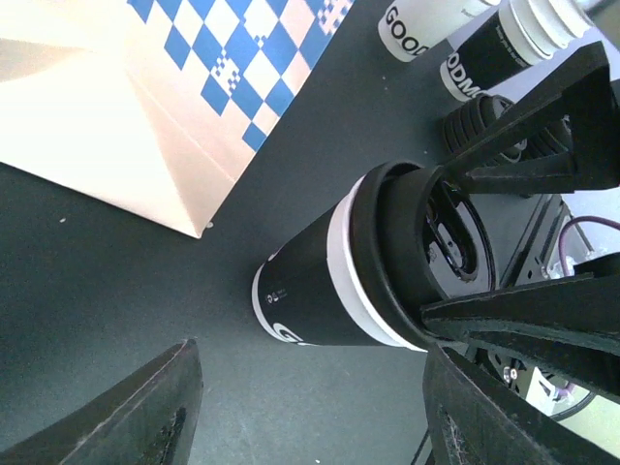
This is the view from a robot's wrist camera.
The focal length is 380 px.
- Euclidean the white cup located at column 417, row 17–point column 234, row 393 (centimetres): 41.2
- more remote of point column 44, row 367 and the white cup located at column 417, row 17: white cup located at column 417, row 17
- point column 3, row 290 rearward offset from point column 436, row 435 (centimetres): 8.6
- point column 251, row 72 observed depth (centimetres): 13.2
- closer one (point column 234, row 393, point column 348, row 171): point column 234, row 393
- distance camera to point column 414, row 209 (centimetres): 14.5
